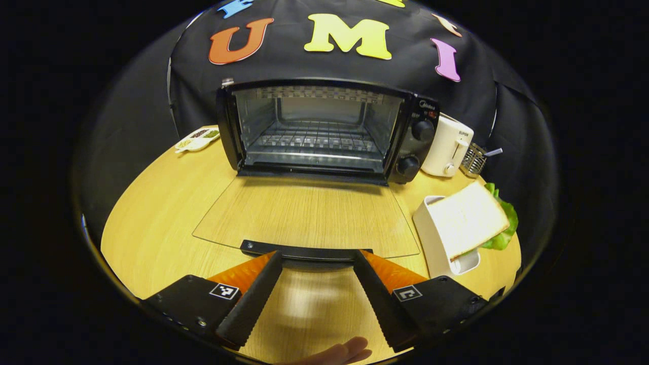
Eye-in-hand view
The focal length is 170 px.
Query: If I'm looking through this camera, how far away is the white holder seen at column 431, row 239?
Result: 15.3 cm.
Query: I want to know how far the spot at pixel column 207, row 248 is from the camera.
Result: 16.1 cm.
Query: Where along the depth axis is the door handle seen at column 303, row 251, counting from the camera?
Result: 14.7 cm.
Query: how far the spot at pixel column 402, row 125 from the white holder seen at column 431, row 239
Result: 17.1 cm.
